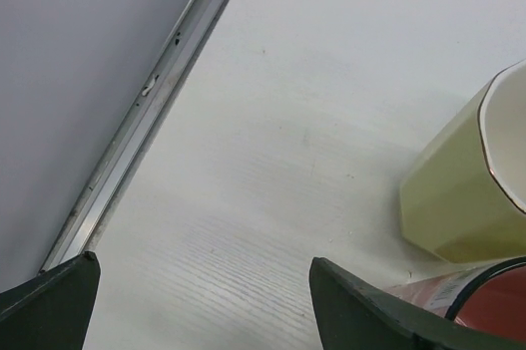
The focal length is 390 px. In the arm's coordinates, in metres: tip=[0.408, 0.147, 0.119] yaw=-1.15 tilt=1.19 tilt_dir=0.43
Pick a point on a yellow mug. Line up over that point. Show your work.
Yellow mug: at (468, 190)
Where the gripper would land: (213, 296)
Gap right in the picture ~ 0.112 m
Gap up in the picture ~ 0.035 m
Picture right, in the arm's axes = (cos(yaw), sin(yaw)) = (cos(-1.15), sin(-1.15)) = (0.408, -0.913)
Picture up, in the arm's axes = (-sin(yaw), cos(yaw)) = (0.913, 0.408)
Move = gap right * picture right + gap up * picture up = 0.112 * (0.408, -0.913) + 0.035 * (0.913, 0.408) = (0.078, -0.088) m
New position = tip + move = (0.408, 0.147) + (0.078, -0.088) = (0.486, 0.059) m
Distance to move = sqrt(0.078**2 + (-0.088)**2) = 0.118 m
Lined up to begin with (within 0.02 m)? 0.118 >= 0.02, so no
